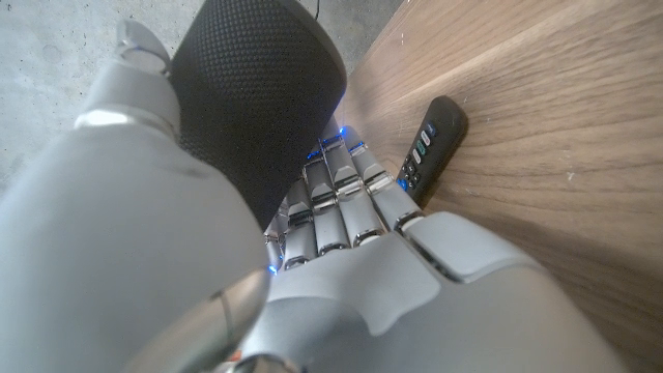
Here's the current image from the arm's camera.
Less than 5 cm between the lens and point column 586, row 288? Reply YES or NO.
NO
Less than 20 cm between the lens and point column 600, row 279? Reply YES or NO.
YES
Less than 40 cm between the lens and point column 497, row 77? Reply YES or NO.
YES
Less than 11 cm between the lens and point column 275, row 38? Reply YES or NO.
YES
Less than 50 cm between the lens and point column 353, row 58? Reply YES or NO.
NO
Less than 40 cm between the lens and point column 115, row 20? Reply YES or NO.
NO
